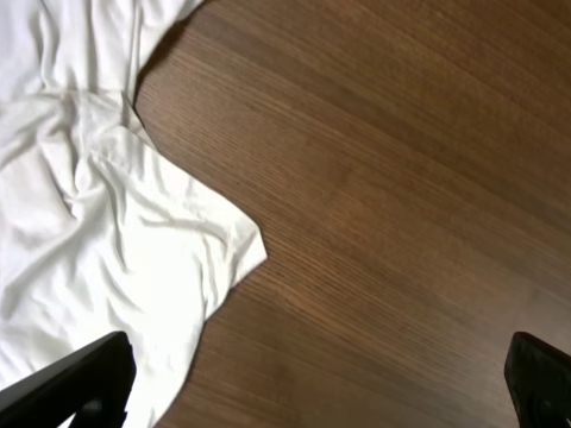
Question: Is the distance from the camera to the spot at <503, 176> smaller than the distance from the camera to the spot at <25, 51>? Answer yes or no.
Answer: no

Question: how far is it the spot at <493, 157> to the spot at <330, 300>
(Unit: inches) Roughly is fine. Leave out the unit.
Answer: 6

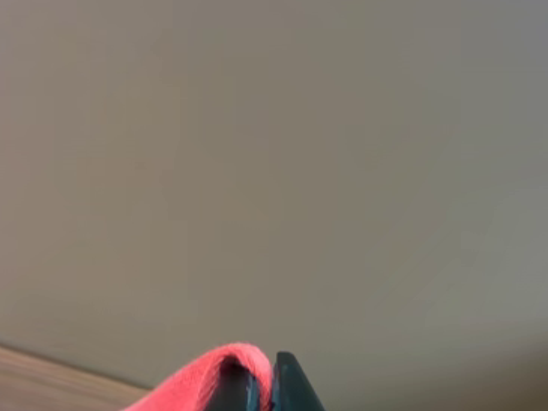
Question: Is the distance from the camera to the spot at <401, 77> smaller than the distance from the camera to the spot at <401, 390>? Answer yes or no.
Answer: yes

Question: how far is it the spot at <236, 125> to the spot at <499, 402>
(Unit: inches) Roughly is fine. Leave out the unit.
Answer: 27

